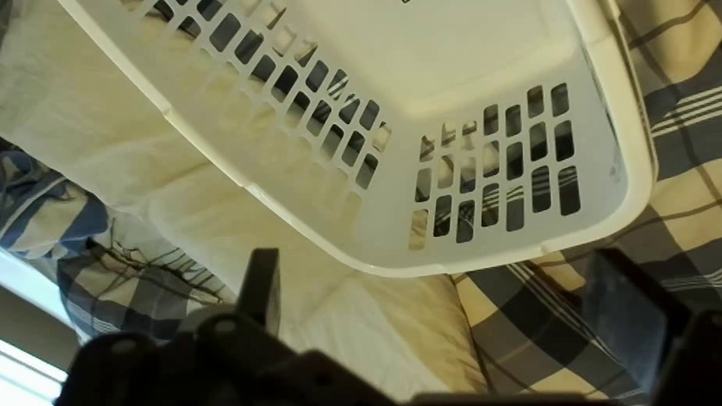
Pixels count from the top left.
Which one's nearer, the spot at pixel (571, 172) or the spot at pixel (502, 373)? Tell me briefly.
The spot at pixel (571, 172), by the look of it.

Can you tell how far the spot at pixel (187, 213) is from the camera? Answer in a sentence.
Its depth is about 0.991 m.

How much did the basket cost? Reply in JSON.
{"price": null, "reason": "can't tell from the photo"}

From where the camera stands, is the basket at (480, 21) or the spot at pixel (375, 393) closer? Answer in a sentence.
The spot at pixel (375, 393) sits closer.

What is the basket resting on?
The basket is resting on bedding with a plaid pattern and a pale, plain part.

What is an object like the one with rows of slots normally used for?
It is normally used for holding or carrying laundry.

Taking depth into account, what's the distance between the basket at (480, 21) and the spot at pixel (375, 393)? Tell me briefly.
~0.706 m

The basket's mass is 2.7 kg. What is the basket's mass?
The basket's mass is 2.7 kg.

